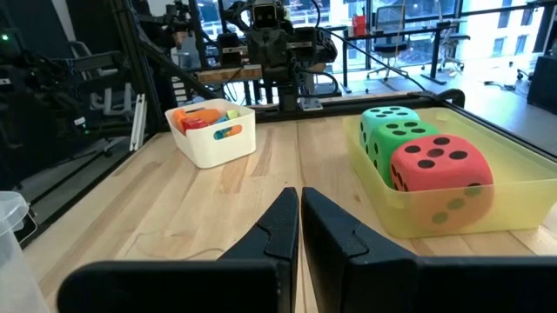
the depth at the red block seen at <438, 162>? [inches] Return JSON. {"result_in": 11.3}
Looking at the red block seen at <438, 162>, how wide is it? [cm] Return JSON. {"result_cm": 7.4}
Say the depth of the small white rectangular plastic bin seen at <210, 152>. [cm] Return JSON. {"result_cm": 51.3}
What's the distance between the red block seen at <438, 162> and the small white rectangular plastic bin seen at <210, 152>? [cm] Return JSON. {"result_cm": 36.3}
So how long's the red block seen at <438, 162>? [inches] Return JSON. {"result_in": 4.1}
